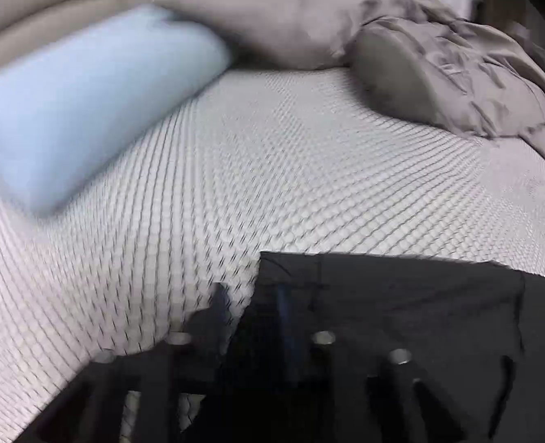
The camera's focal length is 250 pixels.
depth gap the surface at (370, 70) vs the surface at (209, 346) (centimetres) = 30.5
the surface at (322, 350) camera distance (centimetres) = 7.8
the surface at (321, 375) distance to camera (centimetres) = 6.8
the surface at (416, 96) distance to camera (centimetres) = 34.2
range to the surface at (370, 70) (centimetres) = 38.1
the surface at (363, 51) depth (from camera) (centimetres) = 38.6
